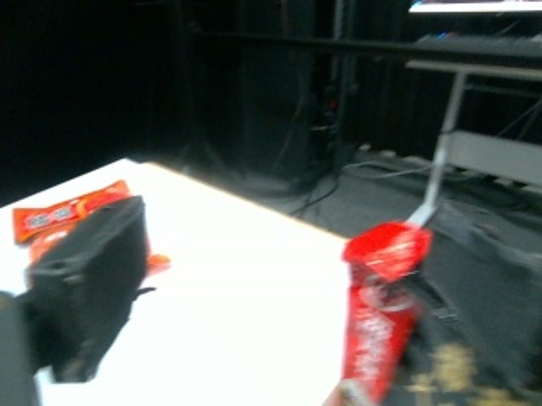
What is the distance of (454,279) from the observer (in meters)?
0.09

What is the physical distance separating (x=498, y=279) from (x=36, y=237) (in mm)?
579

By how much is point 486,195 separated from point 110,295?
209.5 cm

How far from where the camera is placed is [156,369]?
13.74 inches

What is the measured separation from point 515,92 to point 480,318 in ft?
6.15

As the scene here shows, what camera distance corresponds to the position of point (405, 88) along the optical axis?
6.733 feet

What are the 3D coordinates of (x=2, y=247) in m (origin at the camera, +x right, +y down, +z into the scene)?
(-0.388, 0.065, 0.504)

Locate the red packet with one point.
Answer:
[383, 312]

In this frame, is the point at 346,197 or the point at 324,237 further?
the point at 346,197

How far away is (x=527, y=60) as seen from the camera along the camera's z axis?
86.8 centimetres

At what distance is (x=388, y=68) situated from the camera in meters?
2.05

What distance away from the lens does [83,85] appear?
1285 millimetres

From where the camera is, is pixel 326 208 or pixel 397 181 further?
pixel 397 181

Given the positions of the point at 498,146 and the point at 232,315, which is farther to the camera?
the point at 498,146

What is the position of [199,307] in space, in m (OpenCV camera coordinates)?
(-0.083, 0.120, 0.419)

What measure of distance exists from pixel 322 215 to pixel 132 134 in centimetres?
92.3

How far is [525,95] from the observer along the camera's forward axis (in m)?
1.58

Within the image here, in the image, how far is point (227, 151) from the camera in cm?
171.7
